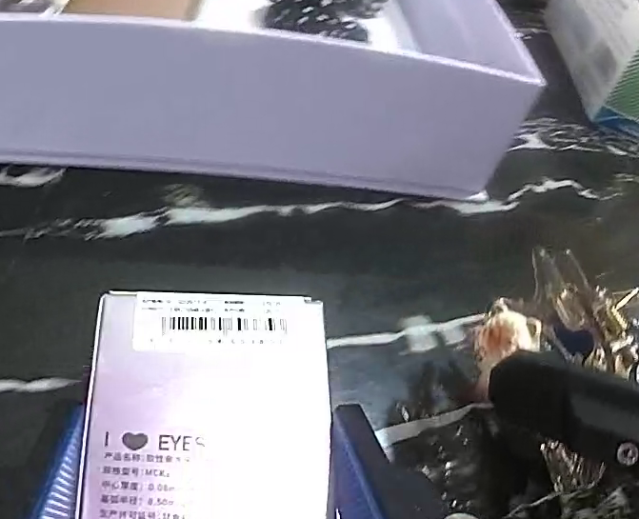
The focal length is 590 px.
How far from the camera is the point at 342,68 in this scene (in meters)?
0.172

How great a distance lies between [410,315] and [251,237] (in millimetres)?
58

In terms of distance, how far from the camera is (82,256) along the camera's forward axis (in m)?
0.168

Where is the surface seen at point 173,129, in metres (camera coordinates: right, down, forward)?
(-0.047, -0.042, 0.183)

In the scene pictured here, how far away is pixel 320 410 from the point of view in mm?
118

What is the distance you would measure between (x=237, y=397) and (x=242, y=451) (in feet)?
0.038

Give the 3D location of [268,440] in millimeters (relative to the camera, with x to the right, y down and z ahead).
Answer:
(-9, 36, 112)

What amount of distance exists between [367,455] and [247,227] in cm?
10.7

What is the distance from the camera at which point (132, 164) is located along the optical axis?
0.192 meters

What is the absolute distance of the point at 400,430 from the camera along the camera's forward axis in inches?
6.41

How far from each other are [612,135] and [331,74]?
0.206m

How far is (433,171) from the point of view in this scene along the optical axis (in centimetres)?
21.3

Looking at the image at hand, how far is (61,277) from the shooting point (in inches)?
6.37

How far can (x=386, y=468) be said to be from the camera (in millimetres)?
98

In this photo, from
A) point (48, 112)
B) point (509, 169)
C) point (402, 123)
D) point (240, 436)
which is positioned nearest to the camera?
point (240, 436)

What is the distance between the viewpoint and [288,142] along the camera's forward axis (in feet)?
0.633

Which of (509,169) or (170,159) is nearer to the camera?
(170,159)

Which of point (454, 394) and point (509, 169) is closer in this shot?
point (454, 394)

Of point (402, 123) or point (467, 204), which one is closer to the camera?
point (402, 123)

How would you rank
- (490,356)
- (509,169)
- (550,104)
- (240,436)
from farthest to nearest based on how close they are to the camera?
(550,104), (509,169), (490,356), (240,436)

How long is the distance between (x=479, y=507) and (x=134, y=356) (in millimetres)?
107

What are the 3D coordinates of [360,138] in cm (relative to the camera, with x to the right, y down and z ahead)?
(1.5, -4.1, 19.6)

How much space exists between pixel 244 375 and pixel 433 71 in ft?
0.374
